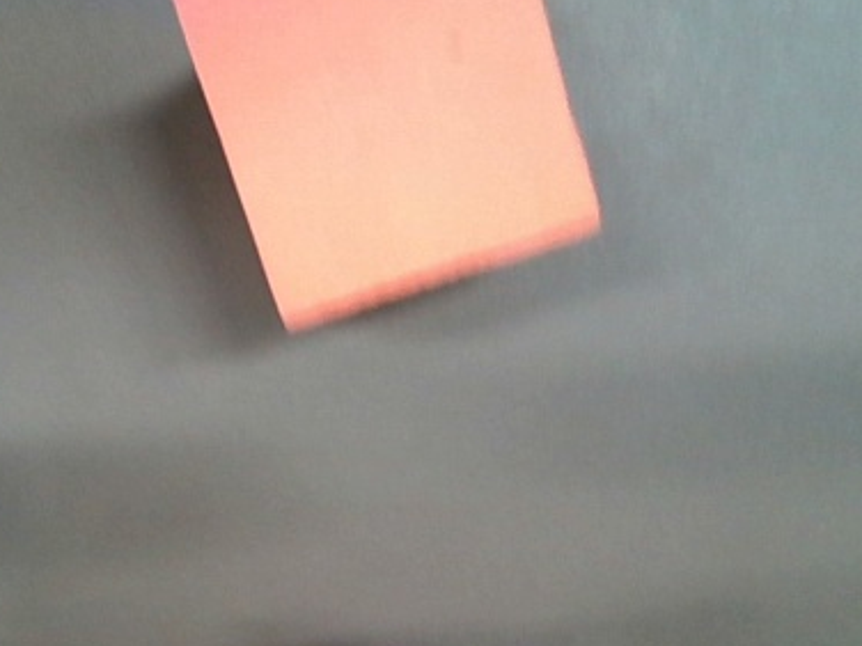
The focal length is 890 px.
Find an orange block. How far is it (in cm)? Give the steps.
Location: (374, 49)
Endpoints: (228, 153), (552, 45)
Size in the image = √((552 - 228)² + (153 - 45)²) = 342 px
True size ≈ 5.8 cm
Depth = focal length · true size / size in the image = 890 · 5.8 / 342 = 15.1 cm
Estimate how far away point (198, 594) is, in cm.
23.0
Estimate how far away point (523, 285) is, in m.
0.22
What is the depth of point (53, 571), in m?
0.23
